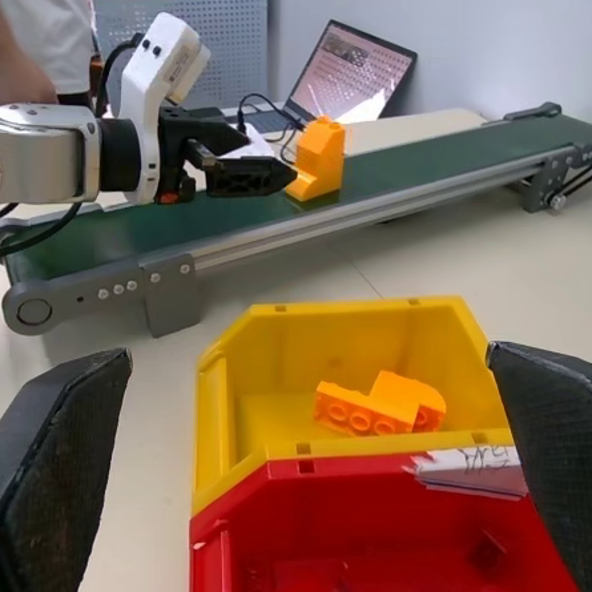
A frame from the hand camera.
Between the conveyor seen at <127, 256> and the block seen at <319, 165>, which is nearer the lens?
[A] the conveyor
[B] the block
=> A
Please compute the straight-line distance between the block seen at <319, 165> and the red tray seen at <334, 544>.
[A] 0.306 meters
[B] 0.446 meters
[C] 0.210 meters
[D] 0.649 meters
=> A
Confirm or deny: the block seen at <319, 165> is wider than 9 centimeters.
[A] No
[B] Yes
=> A
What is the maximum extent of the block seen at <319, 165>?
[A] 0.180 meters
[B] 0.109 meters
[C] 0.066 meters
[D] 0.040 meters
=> C
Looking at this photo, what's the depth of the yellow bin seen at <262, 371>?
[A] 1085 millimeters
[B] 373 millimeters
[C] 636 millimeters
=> B
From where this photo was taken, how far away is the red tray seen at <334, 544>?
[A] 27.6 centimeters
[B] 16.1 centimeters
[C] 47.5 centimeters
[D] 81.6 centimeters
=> A
